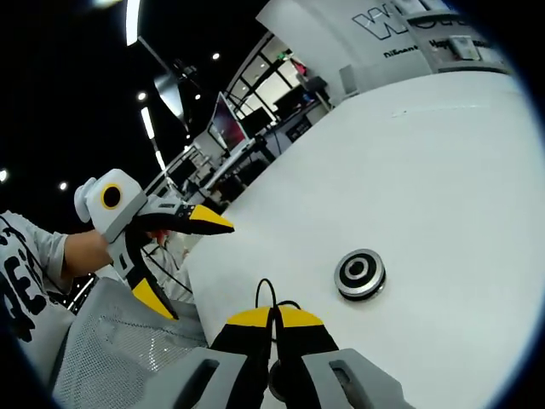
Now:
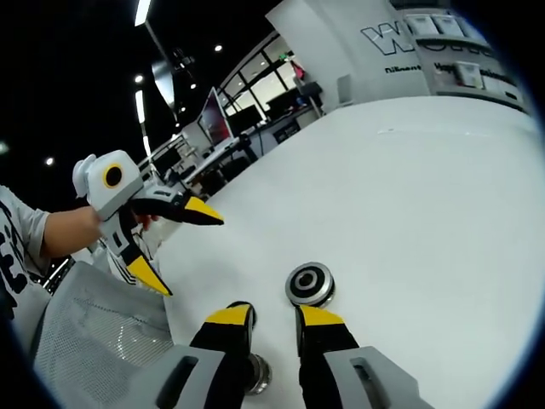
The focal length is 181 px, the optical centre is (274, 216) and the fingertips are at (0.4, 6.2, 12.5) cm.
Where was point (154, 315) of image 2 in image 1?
[187, 326]
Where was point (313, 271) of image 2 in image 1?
[364, 258]
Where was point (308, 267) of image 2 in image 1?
[358, 255]
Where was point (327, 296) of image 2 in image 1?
[379, 284]
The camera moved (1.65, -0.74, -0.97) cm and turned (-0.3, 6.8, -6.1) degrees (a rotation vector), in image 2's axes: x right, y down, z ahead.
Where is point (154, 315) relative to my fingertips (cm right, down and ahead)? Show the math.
In image 1: (187, 326)
Lens distortion: too large to triangulate
Estimated depth ~ 21.9 cm
Right of the camera ~ -20.1 cm
Down from the camera ~ 16.5 cm
Offset = (right, down, depth) - fingertips = (-20.1, 16.5, 21.9) - (0.4, 6.2, 12.5) = (-20.5, 10.3, 9.4) cm
Would closing now pinch that exact spot? no
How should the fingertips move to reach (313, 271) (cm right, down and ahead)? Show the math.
In image 1: (364, 258)
Lens distortion: too large to triangulate
Estimated depth ~ 14.7 cm
Right of the camera ~ 3.4 cm
Down from the camera ~ 4.6 cm
Offset = (right, down, depth) - fingertips = (3.4, 4.6, 14.7) - (0.4, 6.2, 12.5) = (3.0, -1.6, 2.2) cm
Would closing now pinch that exact spot? no
